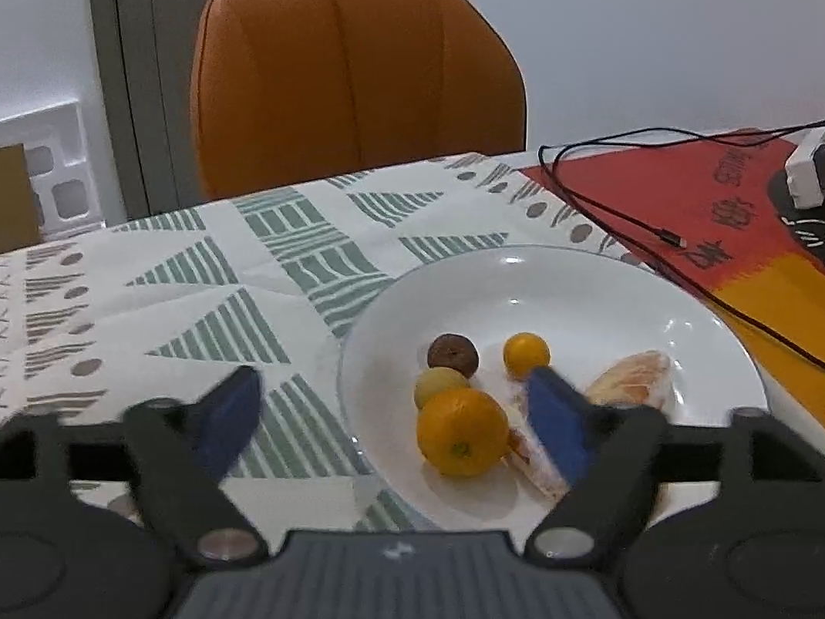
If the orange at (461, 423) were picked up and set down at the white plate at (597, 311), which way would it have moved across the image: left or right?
right

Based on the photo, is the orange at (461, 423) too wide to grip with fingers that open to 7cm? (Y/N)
N

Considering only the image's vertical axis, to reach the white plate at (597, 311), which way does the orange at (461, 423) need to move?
up

